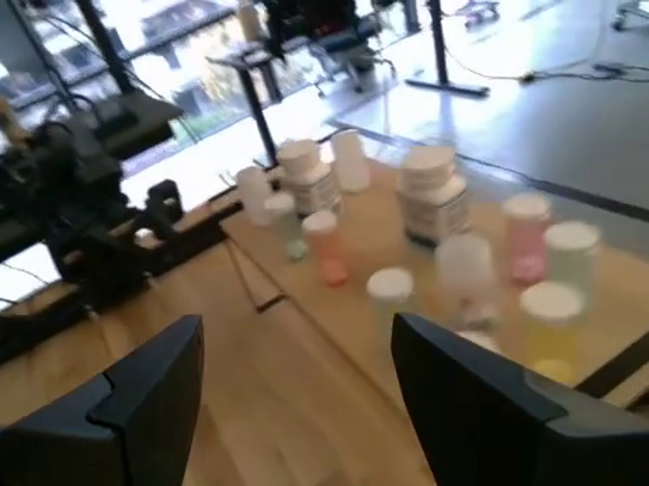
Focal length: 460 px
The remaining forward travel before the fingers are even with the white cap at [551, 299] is 4.4 inches.
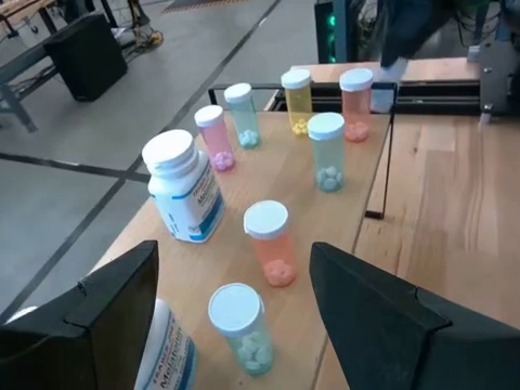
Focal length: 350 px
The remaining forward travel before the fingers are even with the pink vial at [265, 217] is 3.7 inches.
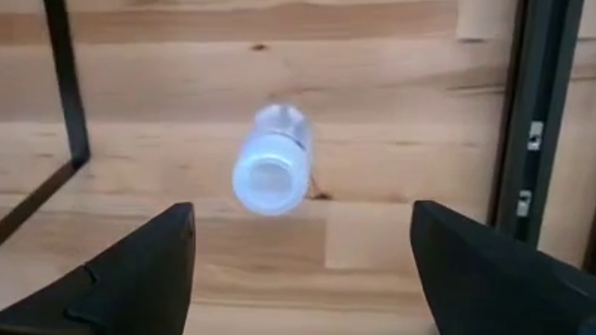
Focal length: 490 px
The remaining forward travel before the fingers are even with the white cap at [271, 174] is 3.4 inches.
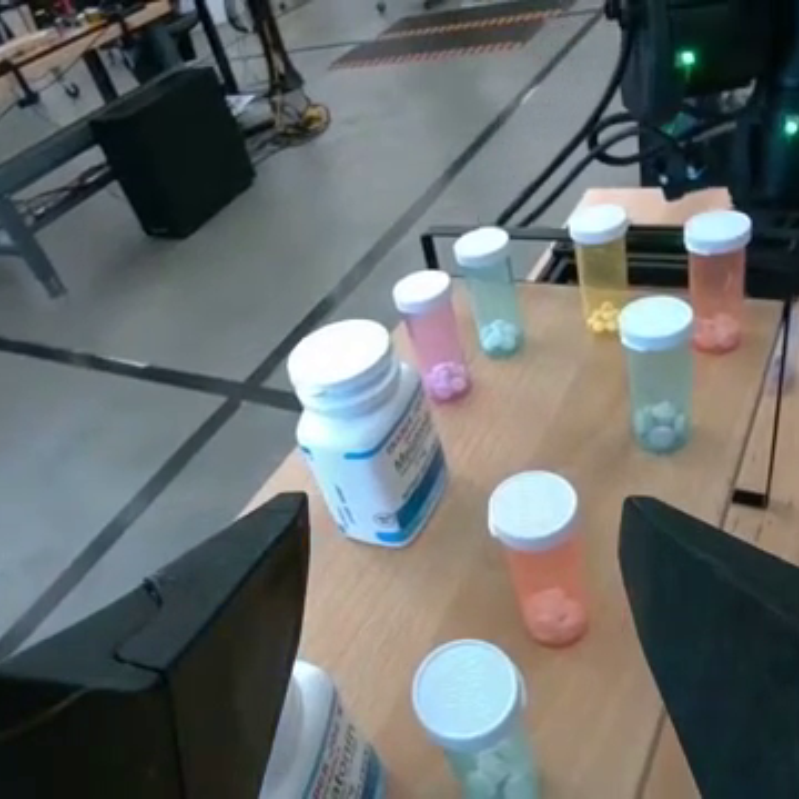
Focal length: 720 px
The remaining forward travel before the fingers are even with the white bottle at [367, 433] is 5.6 inches.
